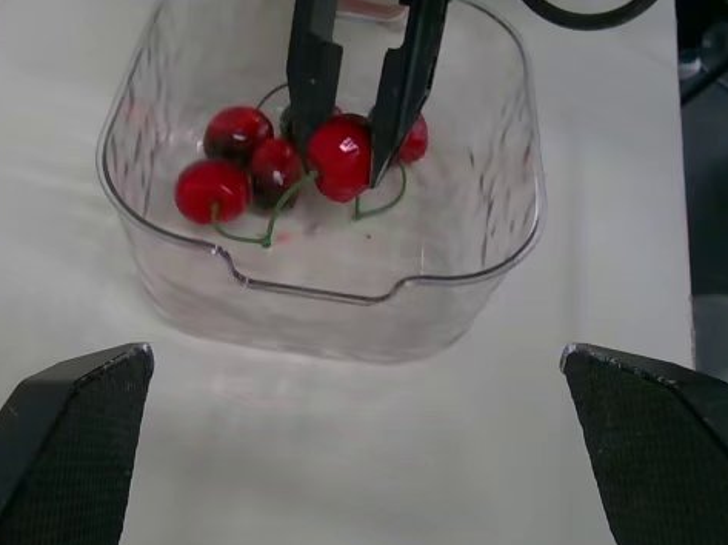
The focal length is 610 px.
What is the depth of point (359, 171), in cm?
23.8
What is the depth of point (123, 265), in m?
0.260
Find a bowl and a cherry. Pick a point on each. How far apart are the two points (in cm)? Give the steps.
Bowl: at (464, 202), depth ≈ 29.9 cm
Cherry: at (211, 187), depth ≈ 25.2 cm
Difference across the image ≈ 11.7 cm
Depth difference = 29.9 − 25.2 = 4.7 cm
Total distance = √(difference across the image² + depth difference²) = √(11.7² + 4.7²) = 12.6 cm
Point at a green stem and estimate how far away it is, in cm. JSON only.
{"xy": [374, 211], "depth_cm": 29.1}
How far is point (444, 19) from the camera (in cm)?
20.4
